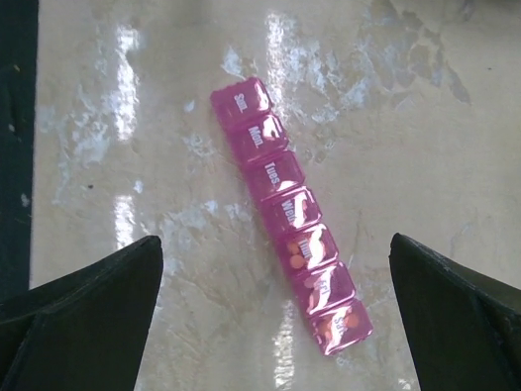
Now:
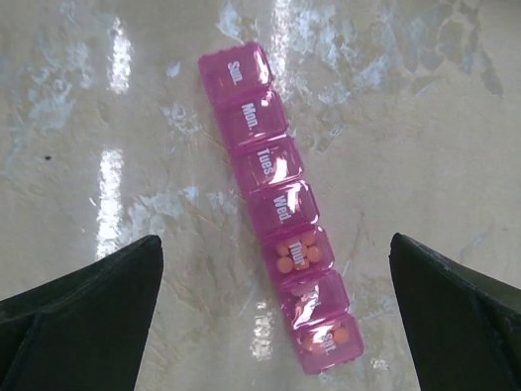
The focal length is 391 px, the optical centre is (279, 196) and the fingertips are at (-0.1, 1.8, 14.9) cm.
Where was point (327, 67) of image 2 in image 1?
[317, 92]
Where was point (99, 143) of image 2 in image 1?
[132, 170]
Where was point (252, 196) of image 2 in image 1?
[263, 204]
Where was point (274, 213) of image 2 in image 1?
[283, 216]
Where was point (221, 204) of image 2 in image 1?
[237, 214]
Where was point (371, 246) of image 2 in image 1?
[371, 241]
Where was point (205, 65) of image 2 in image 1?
[216, 99]
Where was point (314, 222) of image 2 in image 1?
[318, 221]
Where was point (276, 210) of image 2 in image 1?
[284, 213]
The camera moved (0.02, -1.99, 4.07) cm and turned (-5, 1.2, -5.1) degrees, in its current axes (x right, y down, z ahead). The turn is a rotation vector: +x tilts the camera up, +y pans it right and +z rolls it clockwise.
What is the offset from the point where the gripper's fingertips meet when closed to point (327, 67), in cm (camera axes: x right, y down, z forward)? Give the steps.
In image 1: (317, 92)
Lens distortion: small
Without the rotation = (317, 92) rotated by (5, -1.2, 5.1) degrees = (321, 58)
Disparity in y = 58 - 67 = -9 px, too small to triangulate
Estimated depth: about 25.7 cm
Right of the camera = (x - centre x) * depth / focal length = (327 - 279) * 25.7 / 391 = 3.2 cm
Down from the camera = (y - centre y) * depth / focal length = (67 - 196) * 25.7 / 391 = -8.5 cm
From the fingertips = (right, down, depth) - fingertips = (3.2, -8.5, 25.7) - (-0.1, 1.8, 14.9) = (3.3, -10.3, 10.8) cm
Would the fingertips close on that exact spot? no
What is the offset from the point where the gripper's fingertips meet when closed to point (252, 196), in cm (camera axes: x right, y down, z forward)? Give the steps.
In image 1: (263, 204)
Lens distortion: small
Without the rotation = (263, 204) rotated by (5, -1.2, 5.1) degrees = (256, 168)
Disparity in y = 168 - 196 = -28 px
Pixels from centre = 168 - 196 = -28 px
Depth = (focal length * move down - pixels from centre * move ahead) / disparity = (391 * (-1.99) - (-28) * 4.07) / (-28) = (-778.09 - (-113.96)) / (-28) = -664.13 / (-28) = 23.7 cm
Right of the camera = (x - centre x) * depth / focal length = (252 - 279) * 23.7 / 391 = -1.6 cm
Down from the camera = (y - centre y) * depth / focal length = (196 - 196) * 23.7 / 391 = 0.0 cm
From the fingertips = (right, down, depth) - fingertips = (-1.6, 0.0, 23.7) - (-0.1, 1.8, 14.9) = (-1.5, -1.8, 8.8) cm
Would the fingertips close on that exact spot? no
